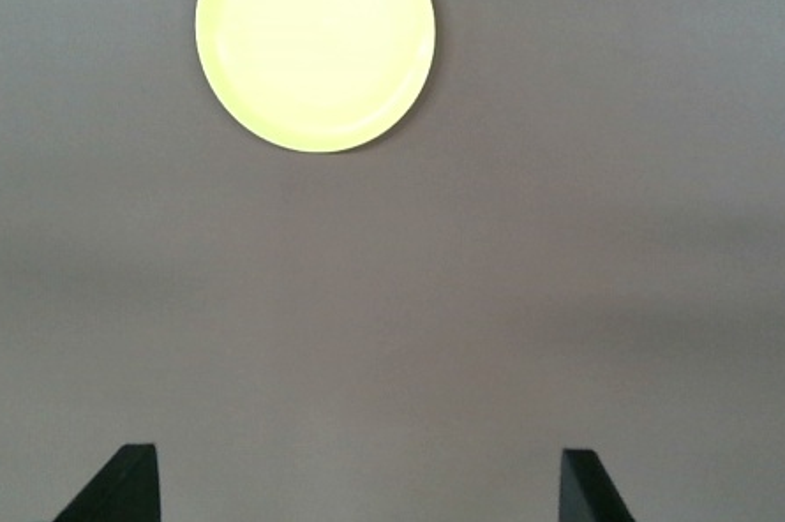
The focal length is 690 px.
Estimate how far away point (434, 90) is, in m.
0.55
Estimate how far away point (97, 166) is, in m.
0.58
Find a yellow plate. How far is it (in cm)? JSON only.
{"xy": [314, 13], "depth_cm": 53.6}
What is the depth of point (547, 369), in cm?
60.8
